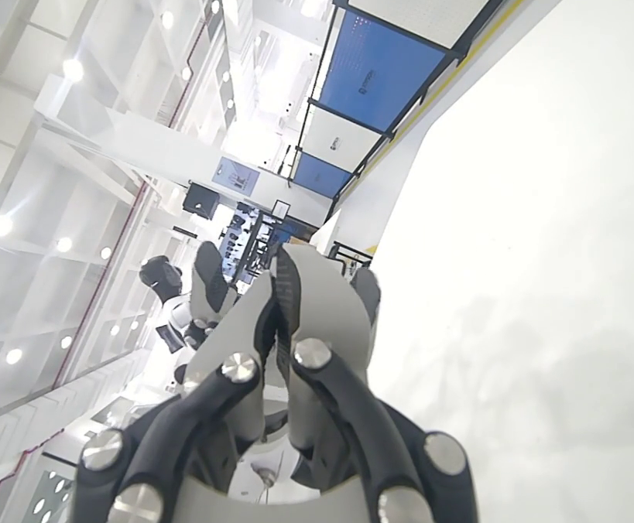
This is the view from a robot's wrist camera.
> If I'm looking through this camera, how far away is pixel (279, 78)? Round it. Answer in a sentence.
From the look of it, pixel (279, 78) is 22 feet from the camera.
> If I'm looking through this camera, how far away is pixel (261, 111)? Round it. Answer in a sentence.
From the look of it, pixel (261, 111) is 22 feet from the camera.
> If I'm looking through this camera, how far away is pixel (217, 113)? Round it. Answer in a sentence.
From the look of it, pixel (217, 113) is 22 feet from the camera.
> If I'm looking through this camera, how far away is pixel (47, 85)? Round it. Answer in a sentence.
From the look of it, pixel (47, 85) is 13 feet from the camera.
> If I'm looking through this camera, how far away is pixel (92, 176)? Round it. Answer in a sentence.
From the look of it, pixel (92, 176) is 17 feet from the camera.
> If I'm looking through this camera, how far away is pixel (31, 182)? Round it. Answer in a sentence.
From the look of it, pixel (31, 182) is 14 feet from the camera.
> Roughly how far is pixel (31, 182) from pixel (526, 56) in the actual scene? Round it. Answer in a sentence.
A string stretched from pixel (31, 182) to pixel (526, 56) would measure 19 feet.
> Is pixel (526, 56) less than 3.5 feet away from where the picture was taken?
Yes.
